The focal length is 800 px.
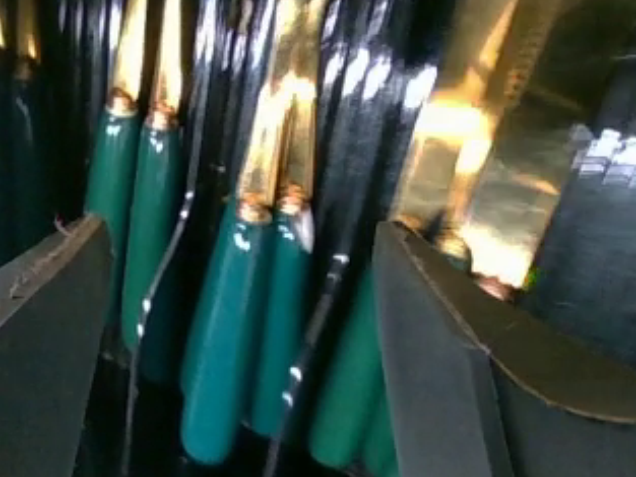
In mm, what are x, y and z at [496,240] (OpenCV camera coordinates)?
(39, 0, 181)

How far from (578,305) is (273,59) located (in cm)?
8.9

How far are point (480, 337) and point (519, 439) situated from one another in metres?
0.025

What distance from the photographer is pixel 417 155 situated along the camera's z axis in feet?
0.585

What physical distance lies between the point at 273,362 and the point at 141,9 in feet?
0.317

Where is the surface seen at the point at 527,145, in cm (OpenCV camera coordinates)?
(4.3, -2.0, 16.7)

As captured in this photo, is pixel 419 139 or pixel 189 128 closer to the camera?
pixel 419 139

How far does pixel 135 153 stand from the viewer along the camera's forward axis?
0.204m

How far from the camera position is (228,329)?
207 mm

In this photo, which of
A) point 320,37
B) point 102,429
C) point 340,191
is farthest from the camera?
point 102,429

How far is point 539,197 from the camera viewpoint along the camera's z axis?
173mm

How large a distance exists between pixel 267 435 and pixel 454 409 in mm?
150

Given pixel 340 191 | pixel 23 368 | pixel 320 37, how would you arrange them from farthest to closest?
pixel 340 191, pixel 320 37, pixel 23 368

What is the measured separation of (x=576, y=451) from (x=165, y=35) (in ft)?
0.504

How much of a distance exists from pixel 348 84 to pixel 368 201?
30 millimetres

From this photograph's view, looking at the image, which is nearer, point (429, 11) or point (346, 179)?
point (429, 11)

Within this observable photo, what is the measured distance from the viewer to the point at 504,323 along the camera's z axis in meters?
0.096

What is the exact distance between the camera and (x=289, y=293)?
20.2cm

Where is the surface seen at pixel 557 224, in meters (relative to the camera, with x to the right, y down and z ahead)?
(0.052, -0.004, 0.179)

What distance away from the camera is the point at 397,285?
12.6 cm

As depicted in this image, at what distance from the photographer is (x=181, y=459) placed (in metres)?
0.238

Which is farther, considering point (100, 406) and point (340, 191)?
point (100, 406)

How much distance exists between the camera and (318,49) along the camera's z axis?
0.170m
